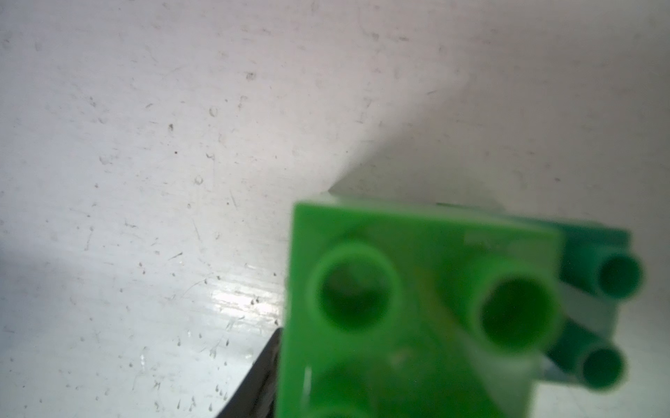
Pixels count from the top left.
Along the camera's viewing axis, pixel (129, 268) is 0.11 m out.
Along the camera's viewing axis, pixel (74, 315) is 0.11 m out.
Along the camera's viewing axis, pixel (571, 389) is 0.11 m out.
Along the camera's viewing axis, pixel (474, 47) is 0.10 m out.
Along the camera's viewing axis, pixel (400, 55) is 0.10 m out.
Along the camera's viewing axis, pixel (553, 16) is 0.10 m out.
